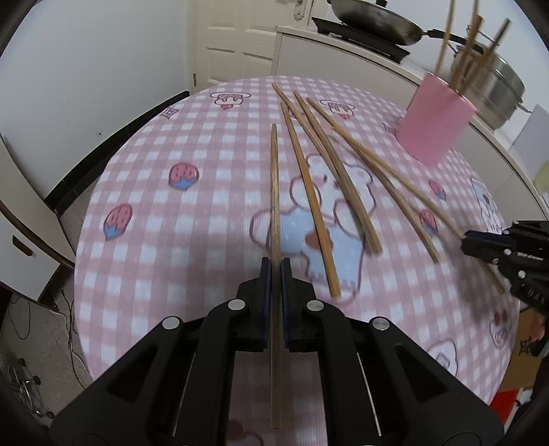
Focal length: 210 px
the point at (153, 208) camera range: 0.142m.
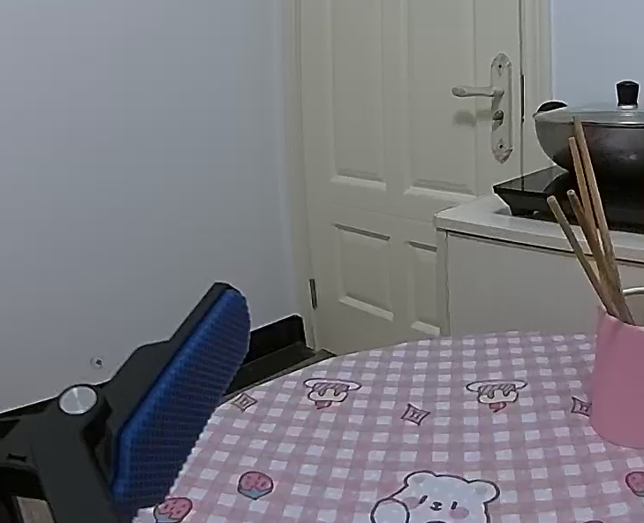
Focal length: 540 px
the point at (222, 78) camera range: 1.662m.
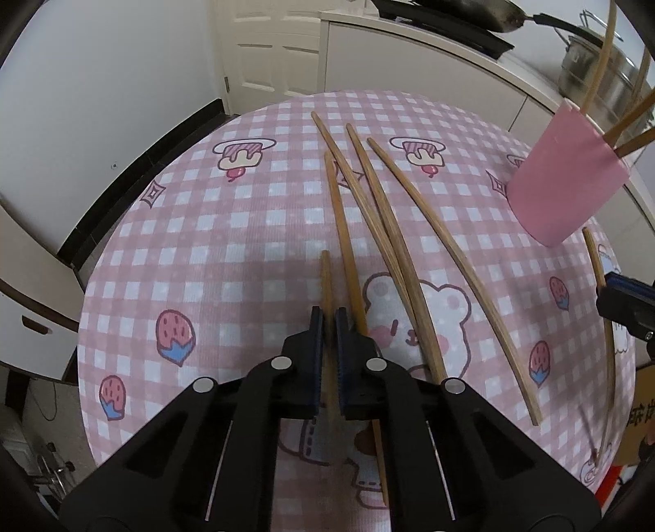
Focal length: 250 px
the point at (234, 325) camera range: 0.122m.
